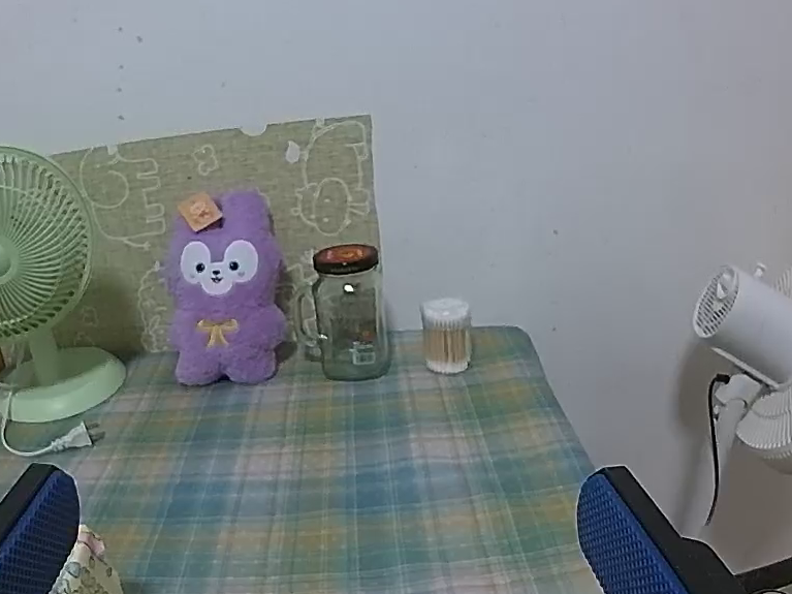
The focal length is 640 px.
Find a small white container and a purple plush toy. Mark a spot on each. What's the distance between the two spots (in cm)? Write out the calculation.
Small white container: pixel (448, 313), depth ≈ 68.7 cm
Purple plush toy: pixel (219, 271), depth ≈ 71.4 cm
Gap in the image plane ≈ 25.8 cm
Depth gap = 71.4 - 68.7 = 2.7 cm
Distance = √(gap in the image plane² + depth gap²) = √(25.8² + 2.7²) = 25.9 cm
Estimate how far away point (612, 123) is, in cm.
72.0
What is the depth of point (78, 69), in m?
0.713
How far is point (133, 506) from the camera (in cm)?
52.7
